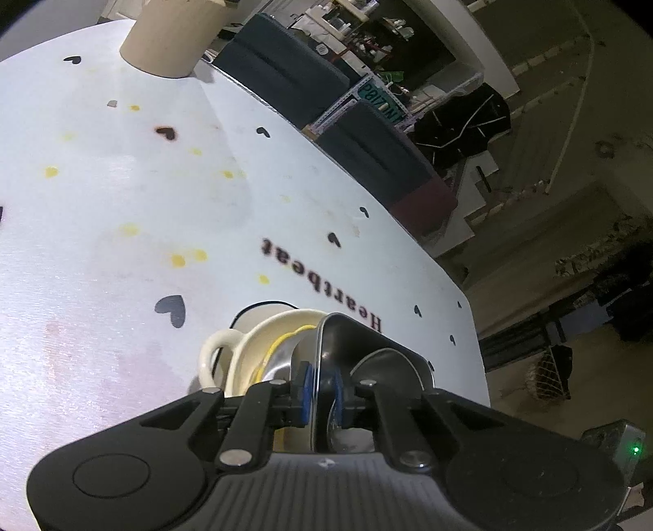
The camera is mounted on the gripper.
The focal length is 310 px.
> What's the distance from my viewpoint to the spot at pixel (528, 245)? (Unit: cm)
Roughly 271.6 cm
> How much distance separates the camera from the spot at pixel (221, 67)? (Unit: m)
Roughly 0.722 m
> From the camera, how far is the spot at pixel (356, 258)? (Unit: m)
Roughly 0.506 m
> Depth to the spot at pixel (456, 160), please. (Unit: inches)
Roughly 75.4 in
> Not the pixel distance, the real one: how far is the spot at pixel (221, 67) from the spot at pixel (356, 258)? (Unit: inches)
Roughly 31.6 in
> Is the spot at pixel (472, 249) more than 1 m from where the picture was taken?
Yes
